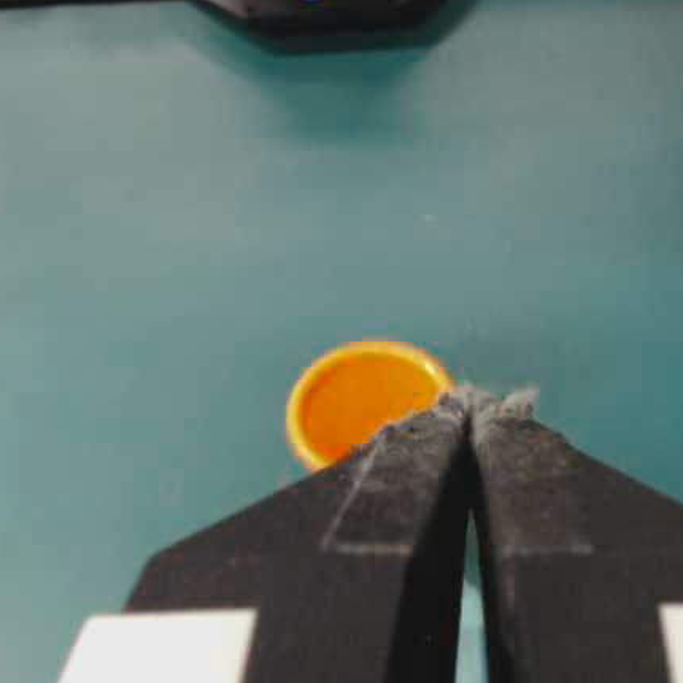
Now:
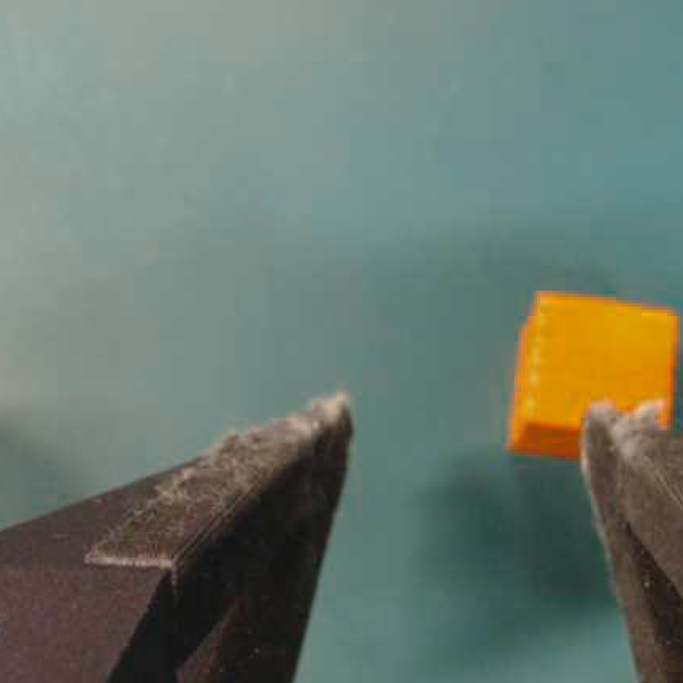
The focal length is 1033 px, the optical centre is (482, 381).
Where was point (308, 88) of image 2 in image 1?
[635, 321]
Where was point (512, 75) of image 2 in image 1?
out of view
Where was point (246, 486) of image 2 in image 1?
on the gripper
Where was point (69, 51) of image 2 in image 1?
[525, 304]
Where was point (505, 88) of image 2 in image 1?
out of view
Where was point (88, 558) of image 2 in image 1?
on the gripper
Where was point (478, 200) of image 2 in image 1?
out of view
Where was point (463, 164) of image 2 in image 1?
out of view
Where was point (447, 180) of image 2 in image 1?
out of view
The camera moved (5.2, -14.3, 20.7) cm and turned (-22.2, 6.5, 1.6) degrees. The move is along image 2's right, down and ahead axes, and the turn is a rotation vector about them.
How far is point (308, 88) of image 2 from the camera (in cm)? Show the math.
Match in image 1: (635, 321)
Lens distortion: small
Without the rotation = (635, 321) rotated by (22.2, -6.5, -1.6) degrees = (517, -113)
Shift in x = 517 - 308 = 209 px
Pixels from centre = 517 - 482 = 35 px
Depth = (focal length · move right - pixels from centre · move ahead) / shift = (1033 · 5.2 - 35 · 20.7) / 209 = (5371.6 - 724.5) / 209 = 4647.1 / 209 = 22.2 cm
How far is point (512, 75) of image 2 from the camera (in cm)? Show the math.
Match in image 1: out of view, so can't triangulate
Depth ≈ 23.0 cm
